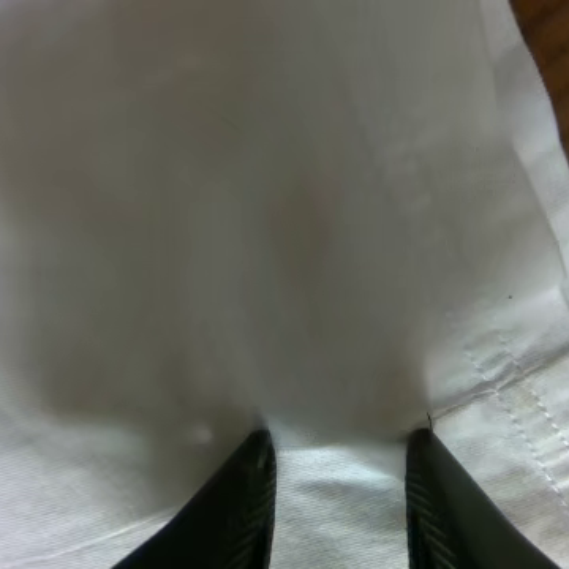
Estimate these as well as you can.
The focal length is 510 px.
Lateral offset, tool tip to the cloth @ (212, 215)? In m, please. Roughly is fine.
Something like 0.02 m to the left.
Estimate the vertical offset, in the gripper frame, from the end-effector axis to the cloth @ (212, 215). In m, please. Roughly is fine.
You'd move 0.05 m up.
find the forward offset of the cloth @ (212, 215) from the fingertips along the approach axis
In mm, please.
8 mm along the approach axis.
